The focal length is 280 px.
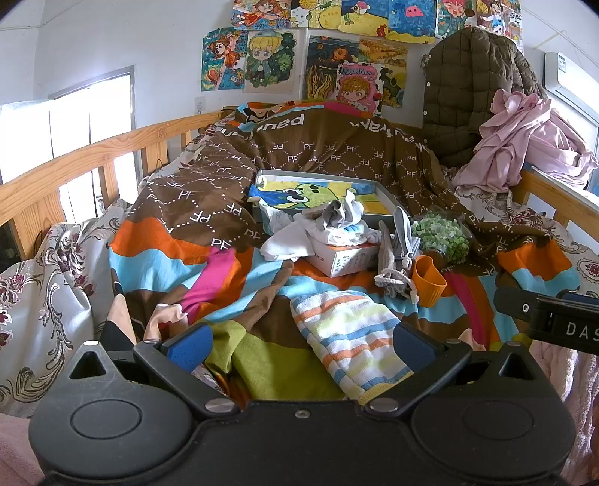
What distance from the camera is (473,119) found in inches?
32.16

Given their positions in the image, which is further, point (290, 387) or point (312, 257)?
point (312, 257)

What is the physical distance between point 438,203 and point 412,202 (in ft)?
0.245

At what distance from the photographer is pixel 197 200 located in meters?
0.487

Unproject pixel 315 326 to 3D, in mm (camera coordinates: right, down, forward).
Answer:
(13, 73, 296)

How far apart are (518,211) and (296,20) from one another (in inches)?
53.31

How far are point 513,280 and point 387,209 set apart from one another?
0.405 meters

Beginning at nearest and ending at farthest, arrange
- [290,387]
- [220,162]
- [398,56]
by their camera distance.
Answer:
[290,387], [220,162], [398,56]

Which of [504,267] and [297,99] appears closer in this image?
[504,267]

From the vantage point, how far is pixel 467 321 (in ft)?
1.159

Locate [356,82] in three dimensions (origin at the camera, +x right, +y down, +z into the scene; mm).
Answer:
(276, -909, 1229)

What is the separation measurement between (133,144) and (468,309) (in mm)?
809

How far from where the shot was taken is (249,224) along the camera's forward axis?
51.6cm

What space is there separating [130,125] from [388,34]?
1.611 m

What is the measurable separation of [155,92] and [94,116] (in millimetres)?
559

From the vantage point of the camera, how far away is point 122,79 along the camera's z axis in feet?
3.997

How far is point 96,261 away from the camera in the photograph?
0.326 meters

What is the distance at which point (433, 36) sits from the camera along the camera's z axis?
1008 millimetres

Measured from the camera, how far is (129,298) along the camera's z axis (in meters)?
0.307

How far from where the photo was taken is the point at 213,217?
48.7cm

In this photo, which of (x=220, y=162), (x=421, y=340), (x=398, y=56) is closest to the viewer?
(x=421, y=340)

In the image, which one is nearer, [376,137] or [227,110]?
[376,137]

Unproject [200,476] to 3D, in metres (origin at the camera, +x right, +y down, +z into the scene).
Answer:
(-0.018, 0.039, 0.037)
